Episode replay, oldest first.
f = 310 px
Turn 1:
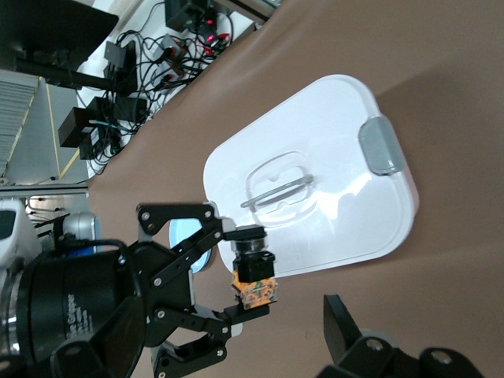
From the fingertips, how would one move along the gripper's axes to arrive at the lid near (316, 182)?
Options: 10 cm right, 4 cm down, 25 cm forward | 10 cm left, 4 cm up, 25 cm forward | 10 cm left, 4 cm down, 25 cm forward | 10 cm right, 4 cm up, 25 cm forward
10 cm right, 4 cm up, 25 cm forward
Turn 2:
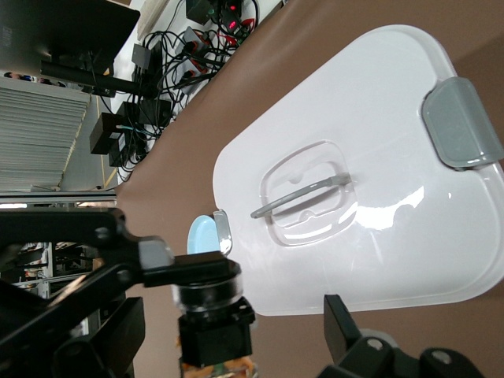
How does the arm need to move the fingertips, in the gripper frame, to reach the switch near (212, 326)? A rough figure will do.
1 cm left, 1 cm down, 1 cm back
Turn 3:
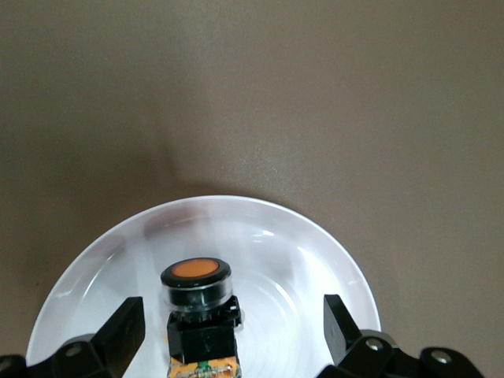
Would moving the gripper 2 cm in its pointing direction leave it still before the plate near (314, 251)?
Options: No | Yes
No
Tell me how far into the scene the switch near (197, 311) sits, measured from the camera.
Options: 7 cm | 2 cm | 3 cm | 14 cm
14 cm
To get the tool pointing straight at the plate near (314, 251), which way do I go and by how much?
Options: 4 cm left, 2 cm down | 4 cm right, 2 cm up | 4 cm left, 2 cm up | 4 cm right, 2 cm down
4 cm right, 2 cm up
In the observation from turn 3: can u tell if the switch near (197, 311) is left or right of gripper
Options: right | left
left
